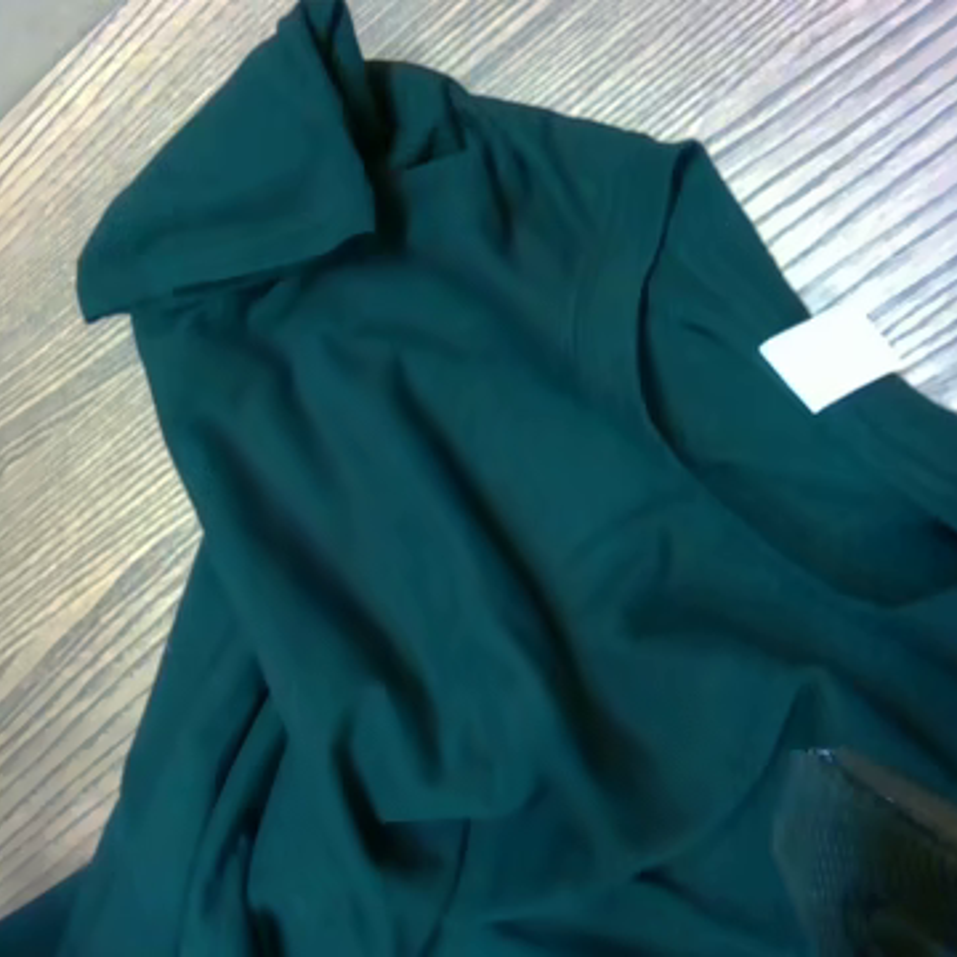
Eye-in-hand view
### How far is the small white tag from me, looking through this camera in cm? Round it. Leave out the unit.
29

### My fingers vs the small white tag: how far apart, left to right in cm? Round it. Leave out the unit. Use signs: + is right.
15

